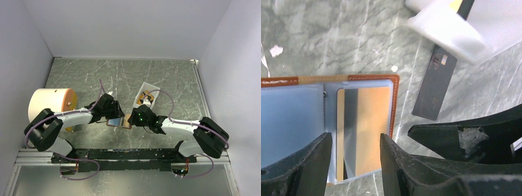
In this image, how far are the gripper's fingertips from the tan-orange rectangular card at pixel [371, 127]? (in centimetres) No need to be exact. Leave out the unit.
4
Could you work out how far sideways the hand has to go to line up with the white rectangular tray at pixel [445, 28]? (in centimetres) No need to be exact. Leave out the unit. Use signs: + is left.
-7
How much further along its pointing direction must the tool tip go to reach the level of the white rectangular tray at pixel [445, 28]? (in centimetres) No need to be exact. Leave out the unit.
9
